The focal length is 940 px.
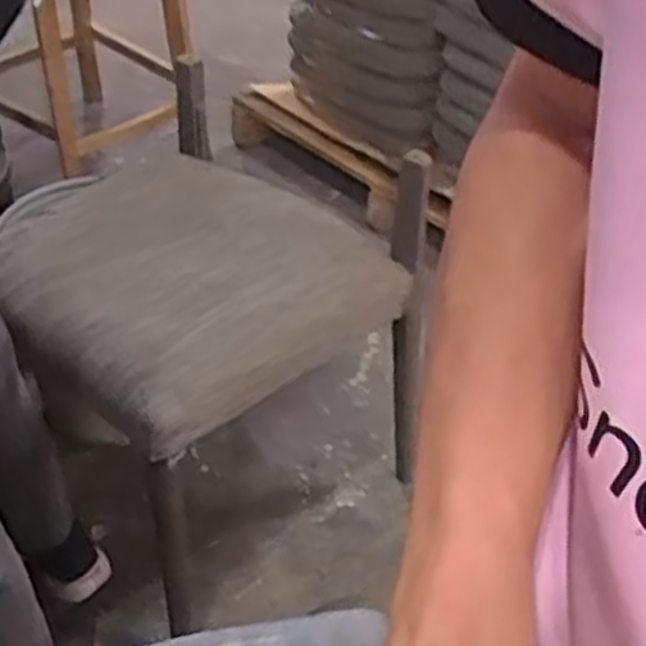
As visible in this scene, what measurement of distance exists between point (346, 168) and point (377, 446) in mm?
779

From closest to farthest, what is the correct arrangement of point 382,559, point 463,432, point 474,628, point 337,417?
point 474,628 → point 463,432 → point 382,559 → point 337,417

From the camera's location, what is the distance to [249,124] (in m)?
2.195

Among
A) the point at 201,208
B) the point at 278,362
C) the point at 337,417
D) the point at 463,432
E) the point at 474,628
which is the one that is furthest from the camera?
the point at 337,417

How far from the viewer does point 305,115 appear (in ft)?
7.339

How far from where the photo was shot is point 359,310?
3.753 feet

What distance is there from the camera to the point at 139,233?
4.002ft

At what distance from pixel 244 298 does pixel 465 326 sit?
73.9 centimetres

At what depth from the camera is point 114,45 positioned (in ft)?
8.426

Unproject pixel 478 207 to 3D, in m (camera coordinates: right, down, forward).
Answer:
(0.065, -0.048, 0.407)

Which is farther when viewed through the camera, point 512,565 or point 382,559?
point 382,559

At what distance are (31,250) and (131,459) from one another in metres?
0.412

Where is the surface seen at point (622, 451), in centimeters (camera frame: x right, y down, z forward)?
(9.9, 4.3, 31.9)

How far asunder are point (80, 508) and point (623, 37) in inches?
48.28

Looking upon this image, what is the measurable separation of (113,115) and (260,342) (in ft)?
5.898

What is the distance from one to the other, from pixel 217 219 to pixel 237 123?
104.0cm

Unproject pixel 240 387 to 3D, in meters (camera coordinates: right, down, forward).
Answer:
(-0.091, 0.071, 1.020)

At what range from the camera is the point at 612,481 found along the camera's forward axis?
325mm

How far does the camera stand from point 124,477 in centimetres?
143.5

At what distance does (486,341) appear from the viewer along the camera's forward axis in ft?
1.197

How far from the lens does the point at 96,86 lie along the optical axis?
2.532 m

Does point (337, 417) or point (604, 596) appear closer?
point (604, 596)

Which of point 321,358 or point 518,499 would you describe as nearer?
point 518,499
